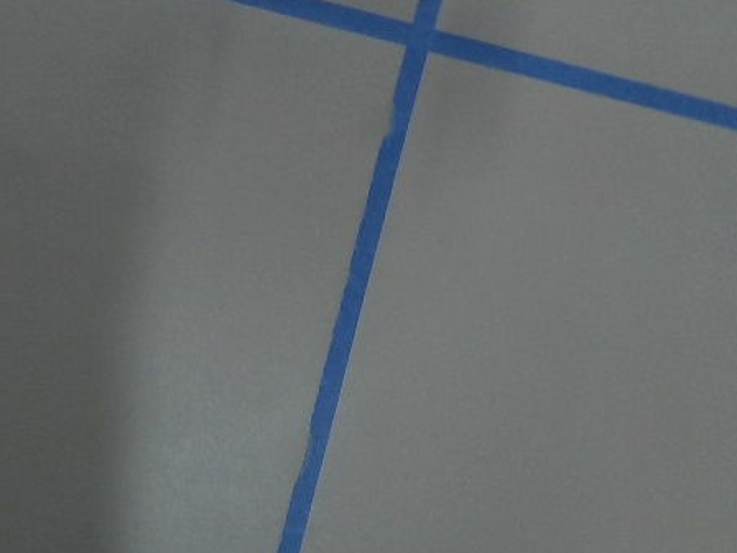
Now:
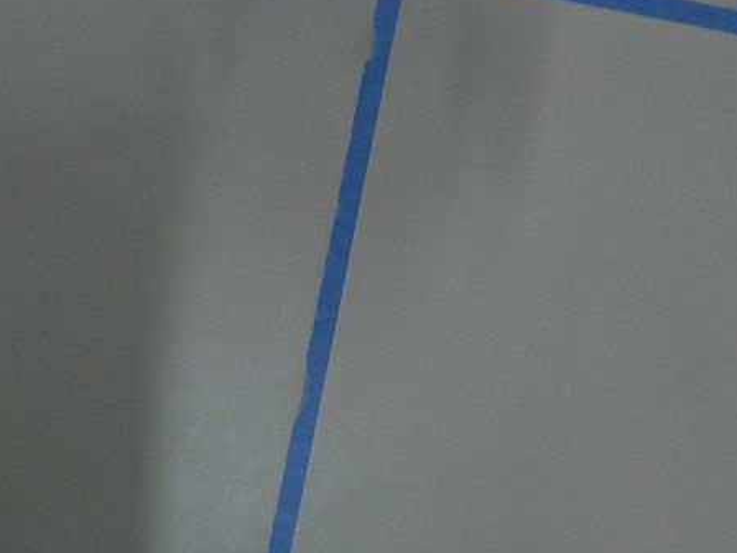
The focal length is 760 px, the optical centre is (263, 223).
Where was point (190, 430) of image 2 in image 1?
[192, 487]
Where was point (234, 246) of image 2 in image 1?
[246, 309]
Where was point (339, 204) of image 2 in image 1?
[351, 274]
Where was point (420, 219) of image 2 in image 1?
[427, 292]
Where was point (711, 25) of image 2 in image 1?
[713, 121]
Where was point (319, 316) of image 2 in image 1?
[325, 381]
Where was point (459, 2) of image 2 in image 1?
[477, 85]
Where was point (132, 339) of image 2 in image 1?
[140, 396]
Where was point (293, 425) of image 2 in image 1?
[294, 486]
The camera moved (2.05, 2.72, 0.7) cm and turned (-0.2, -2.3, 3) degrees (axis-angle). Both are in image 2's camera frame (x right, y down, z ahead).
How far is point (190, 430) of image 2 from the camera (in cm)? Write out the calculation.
Same point in image 1: (192, 487)
Lens distortion: small
With the camera's turn undone = (192, 487) rotated by (0.2, 2.3, -3) degrees = (237, 486)
Shift in y = 486 - 430 = 56 px
Pixels from centre = 486 - 223 = 263 px
Depth = (focal length × move down - pixels from centre × move ahead) / shift = (760 × 2.72 - 263 × 0.7) / 56 = (2067.2 - 184.1) / 56 = 1883.1 / 56 = 33.6 cm
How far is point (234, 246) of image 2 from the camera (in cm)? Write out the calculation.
Same point in image 1: (246, 309)
Lens distortion: small
With the camera's turn undone = (246, 309) rotated by (0.2, 2.3, -3) degrees = (281, 306)
Shift in y = 306 - 246 = 60 px
Pixels from centre = 306 - 223 = 83 px
Depth = (focal length × move down - pixels from centre × move ahead) / shift = (760 × 2.72 - 83 × 0.7) / 60 = (2067.2 - 58.1) / 60 = 2009.1 / 60 = 33.5 cm
